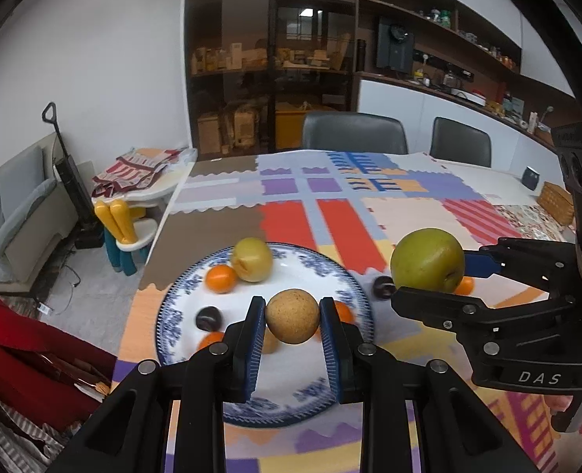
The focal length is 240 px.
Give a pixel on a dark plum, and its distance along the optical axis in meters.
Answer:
[384,286], 0.245 meters

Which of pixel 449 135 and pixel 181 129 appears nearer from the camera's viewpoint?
pixel 449 135

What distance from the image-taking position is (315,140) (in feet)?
2.18

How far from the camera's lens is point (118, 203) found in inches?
35.26

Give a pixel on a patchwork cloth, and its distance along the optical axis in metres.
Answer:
[346, 220], 0.380 metres

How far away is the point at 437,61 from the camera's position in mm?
1171

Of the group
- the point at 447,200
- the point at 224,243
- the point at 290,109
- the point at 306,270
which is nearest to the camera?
the point at 306,270

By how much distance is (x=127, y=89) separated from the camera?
106.3cm

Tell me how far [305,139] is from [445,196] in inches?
16.22

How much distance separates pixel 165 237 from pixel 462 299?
0.37m

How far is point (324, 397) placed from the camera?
6.34 inches

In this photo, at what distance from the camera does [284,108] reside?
1162mm

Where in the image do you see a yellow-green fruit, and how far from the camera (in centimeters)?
(253, 259), 24.7 centimeters

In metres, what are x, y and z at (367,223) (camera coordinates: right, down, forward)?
(0.122, -0.021, 0.374)

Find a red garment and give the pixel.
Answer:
(28, 353)

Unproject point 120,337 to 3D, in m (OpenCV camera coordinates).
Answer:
(-0.839, 0.488, 0.894)

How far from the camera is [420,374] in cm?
6.5

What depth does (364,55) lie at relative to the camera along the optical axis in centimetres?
107.1

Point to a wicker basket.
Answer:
[557,203]

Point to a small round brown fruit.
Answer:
(292, 316)

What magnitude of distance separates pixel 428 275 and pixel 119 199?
1.20 m

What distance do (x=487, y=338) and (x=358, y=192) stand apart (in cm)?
41.1

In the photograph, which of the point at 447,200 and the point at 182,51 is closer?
the point at 447,200
